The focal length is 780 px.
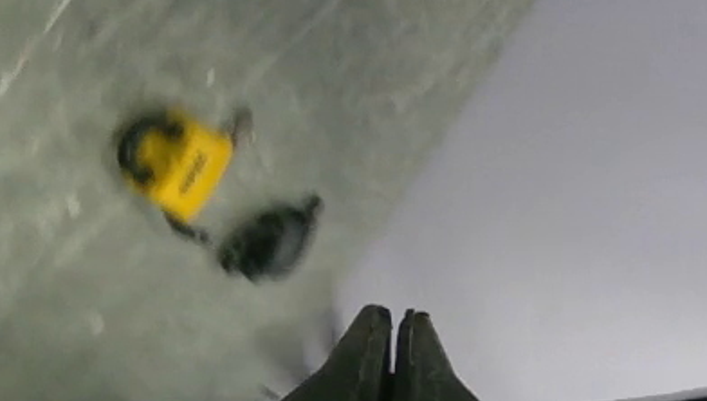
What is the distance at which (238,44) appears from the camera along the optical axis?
0.424 m

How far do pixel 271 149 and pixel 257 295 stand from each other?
0.599 feet

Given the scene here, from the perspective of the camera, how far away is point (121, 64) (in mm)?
354

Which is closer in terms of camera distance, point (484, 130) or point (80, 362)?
point (80, 362)

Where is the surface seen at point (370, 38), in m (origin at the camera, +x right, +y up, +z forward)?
(0.014, 0.115, 0.565)

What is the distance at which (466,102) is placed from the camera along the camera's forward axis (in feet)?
2.928

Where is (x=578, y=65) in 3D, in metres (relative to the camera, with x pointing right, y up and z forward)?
(0.274, 0.163, 0.930)

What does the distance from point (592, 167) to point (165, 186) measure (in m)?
0.632

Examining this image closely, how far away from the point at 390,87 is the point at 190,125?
0.953 ft

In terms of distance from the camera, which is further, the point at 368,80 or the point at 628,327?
the point at 628,327

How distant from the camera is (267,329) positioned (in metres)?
0.750

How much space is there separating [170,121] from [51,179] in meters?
0.063

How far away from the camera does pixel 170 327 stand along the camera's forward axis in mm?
556

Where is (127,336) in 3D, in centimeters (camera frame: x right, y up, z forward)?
(-14.2, -8.7, 50.6)

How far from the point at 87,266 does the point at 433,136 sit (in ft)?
1.684

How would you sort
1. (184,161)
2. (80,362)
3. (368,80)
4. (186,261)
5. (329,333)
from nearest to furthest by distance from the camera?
(184,161) < (80,362) < (186,261) < (368,80) < (329,333)

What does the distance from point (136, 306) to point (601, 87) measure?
638 mm

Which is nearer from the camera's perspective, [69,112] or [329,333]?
[69,112]

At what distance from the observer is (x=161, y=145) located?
0.394 metres

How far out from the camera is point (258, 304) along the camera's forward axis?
2.238ft

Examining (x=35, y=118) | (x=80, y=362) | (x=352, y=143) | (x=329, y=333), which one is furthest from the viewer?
(x=329, y=333)

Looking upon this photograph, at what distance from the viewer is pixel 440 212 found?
3.044 ft

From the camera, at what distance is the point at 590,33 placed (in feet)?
3.070
